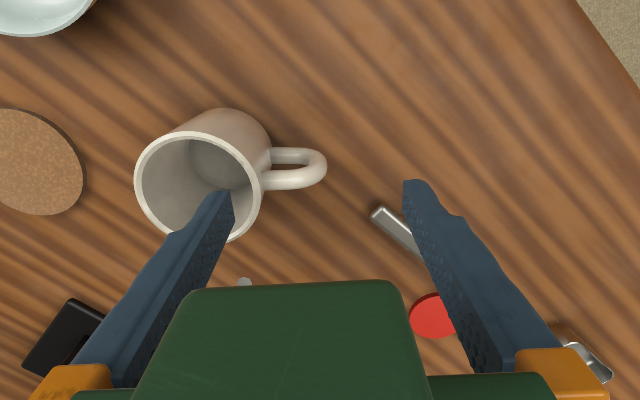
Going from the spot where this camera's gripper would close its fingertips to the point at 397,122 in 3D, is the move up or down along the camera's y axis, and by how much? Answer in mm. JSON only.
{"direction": "up", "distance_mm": 54}

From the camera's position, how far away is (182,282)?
0.357 ft

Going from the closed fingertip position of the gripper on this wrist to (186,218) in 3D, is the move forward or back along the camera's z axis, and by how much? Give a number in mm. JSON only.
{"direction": "forward", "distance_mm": 41}

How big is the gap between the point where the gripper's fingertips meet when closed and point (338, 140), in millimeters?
89

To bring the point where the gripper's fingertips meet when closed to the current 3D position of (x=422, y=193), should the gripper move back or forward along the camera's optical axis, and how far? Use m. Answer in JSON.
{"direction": "back", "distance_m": 0.021}

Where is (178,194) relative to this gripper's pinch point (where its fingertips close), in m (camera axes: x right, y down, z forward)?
(-0.086, -0.004, 0.049)

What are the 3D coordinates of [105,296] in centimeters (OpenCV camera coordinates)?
(-18.8, 8.4, 30.7)

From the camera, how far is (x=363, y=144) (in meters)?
0.247

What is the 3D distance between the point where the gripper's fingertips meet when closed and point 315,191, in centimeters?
9.5

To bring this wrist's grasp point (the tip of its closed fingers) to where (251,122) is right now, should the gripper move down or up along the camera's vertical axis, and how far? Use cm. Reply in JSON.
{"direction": "up", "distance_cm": 5.0}

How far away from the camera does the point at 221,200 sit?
0.156 m

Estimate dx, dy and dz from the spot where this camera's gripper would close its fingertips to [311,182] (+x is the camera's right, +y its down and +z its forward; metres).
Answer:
(-0.003, -0.010, 0.025)

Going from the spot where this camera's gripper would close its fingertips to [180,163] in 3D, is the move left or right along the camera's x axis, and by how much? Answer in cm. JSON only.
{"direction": "left", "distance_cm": 9.0}

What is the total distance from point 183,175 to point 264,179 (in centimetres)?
7.3

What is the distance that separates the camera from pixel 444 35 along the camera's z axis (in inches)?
8.54

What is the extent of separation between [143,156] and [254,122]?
0.076 meters

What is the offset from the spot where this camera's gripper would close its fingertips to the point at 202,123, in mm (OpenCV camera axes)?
(-61, -41, 18)

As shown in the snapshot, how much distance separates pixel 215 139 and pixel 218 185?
0.088 meters

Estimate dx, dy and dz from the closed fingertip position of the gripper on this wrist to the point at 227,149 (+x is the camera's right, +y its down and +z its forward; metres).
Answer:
(-0.044, -0.025, 0.004)

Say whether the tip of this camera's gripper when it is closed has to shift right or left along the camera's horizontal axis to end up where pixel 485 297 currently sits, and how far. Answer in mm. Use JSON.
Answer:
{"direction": "right", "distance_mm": 44}
